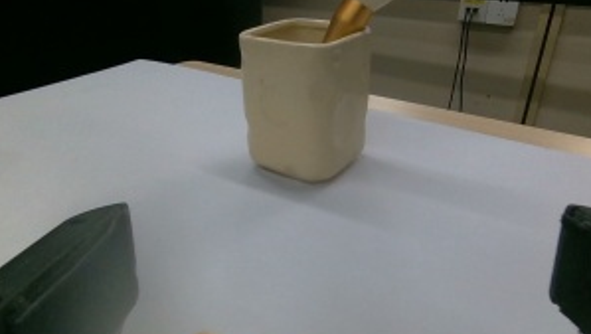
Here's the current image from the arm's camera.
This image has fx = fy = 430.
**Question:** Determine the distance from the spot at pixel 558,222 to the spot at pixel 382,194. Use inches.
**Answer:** 4.7 inches

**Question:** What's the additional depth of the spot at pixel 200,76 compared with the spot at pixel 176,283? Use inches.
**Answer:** 14.4 inches

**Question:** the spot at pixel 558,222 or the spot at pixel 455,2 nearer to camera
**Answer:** The spot at pixel 558,222

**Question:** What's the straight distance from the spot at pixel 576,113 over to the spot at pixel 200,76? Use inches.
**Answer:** 48.5 inches

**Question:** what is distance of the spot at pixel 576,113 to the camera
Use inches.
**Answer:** 52.0 inches

